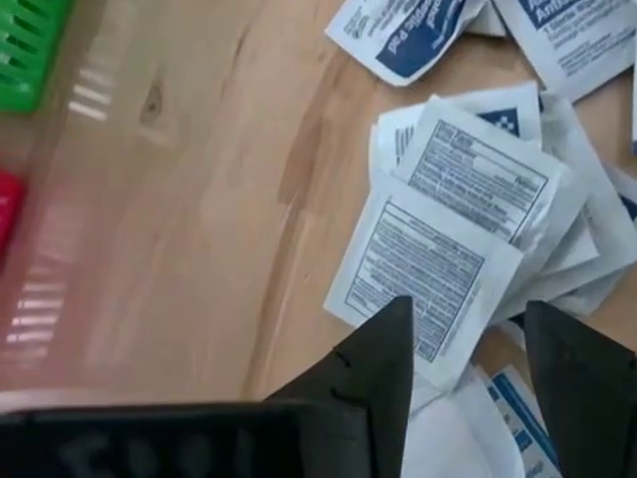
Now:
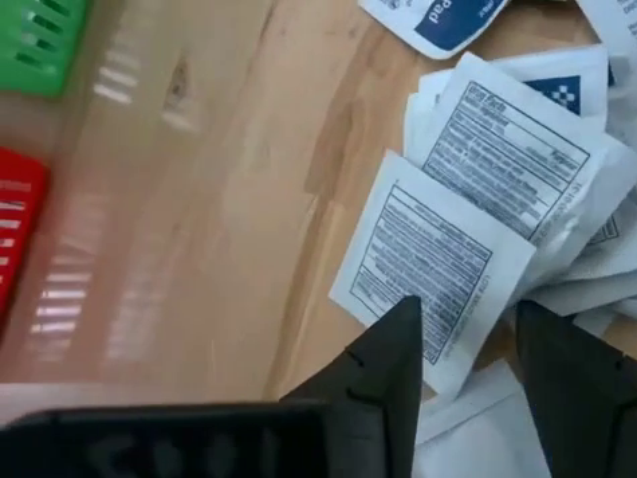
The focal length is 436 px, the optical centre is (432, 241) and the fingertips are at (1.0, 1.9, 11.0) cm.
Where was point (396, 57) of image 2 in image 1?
[359, 82]
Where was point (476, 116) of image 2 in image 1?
[448, 150]
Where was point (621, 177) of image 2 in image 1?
[574, 197]
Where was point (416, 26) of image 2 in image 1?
[377, 54]
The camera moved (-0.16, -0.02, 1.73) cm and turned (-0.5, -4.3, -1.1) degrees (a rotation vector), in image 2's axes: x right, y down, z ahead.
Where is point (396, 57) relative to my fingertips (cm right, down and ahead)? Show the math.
In image 1: (359, 82)
Lens distortion: small
Without the rotation = (359, 82) rotated by (0.5, 4.3, 1.1) degrees = (395, 78)
Shift in y = 78 − 57 = 21 px
Pixels from centre = 78 − 241 = -163 px
Depth = (focal length × move down − pixels from centre × move ahead) ÷ shift = (436 × (-0.02) − (-163) × 1.73) ÷ 21 = (-8.72 − (-281.99)) ÷ 21 = 273.27 ÷ 21 = 13.0 cm
Right of the camera = (x − centre x) × depth ÷ focal length = (396 − 432) × 13.0 ÷ 436 = -1.1 cm
Down from the camera = (y − centre y) × depth ÷ focal length = (57 − 241) × 13.0 ÷ 436 = -5.5 cm
From the fingertips = (right, down, depth) − fingertips = (-1.1, -5.5, 13.0) − (1.0, 1.9, 11.0) = (-2.1, -7.4, 2.0) cm
Between the fingers? no
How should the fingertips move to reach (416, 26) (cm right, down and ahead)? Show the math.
In image 1: (377, 54)
Lens distortion: small
Without the rotation = (377, 54) rotated by (0.5, 4.3, 1.1) degrees = (413, 50)
Shift in y = 50 − 26 = 24 px
Pixels from centre = 50 − 241 = -191 px
Depth = (focal length × move down − pixels from centre × move ahead) ÷ shift = (436 × (-0.02) − (-191) × 1.73) ÷ 24 = (-8.72 − (-330.43)) ÷ 24 = 321.71 ÷ 24 = 13.4 cm
Right of the camera = (x − centre x) × depth ÷ focal length = (416 − 432) × 13.4 ÷ 436 = -0.5 cm
Down from the camera = (y − centre y) × depth ÷ focal length = (26 − 241) × 13.4 ÷ 436 = -6.6 cm
From the fingertips = (right, down, depth) − fingertips = (-0.5, -6.6, 13.4) − (1.0, 1.9, 11.0) = (-1.5, -8.5, 2.4) cm
Between the fingers? no
